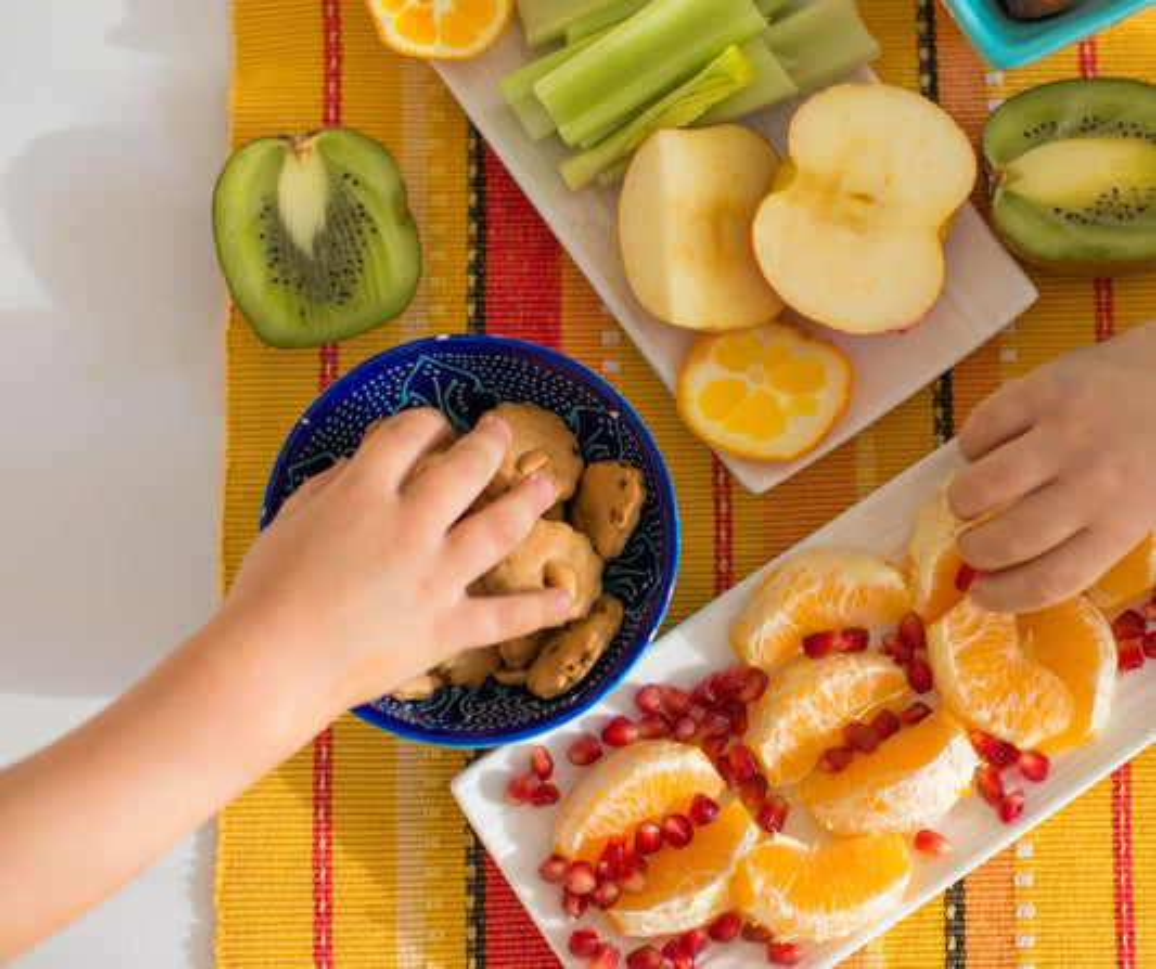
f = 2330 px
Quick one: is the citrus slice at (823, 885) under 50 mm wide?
Yep.
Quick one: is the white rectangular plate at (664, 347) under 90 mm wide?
Nope.
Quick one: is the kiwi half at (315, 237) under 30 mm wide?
Nope.
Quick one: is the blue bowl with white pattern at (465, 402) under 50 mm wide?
Nope.
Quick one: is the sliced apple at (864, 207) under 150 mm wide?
Yep.
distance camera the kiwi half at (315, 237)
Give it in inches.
27.2 in.
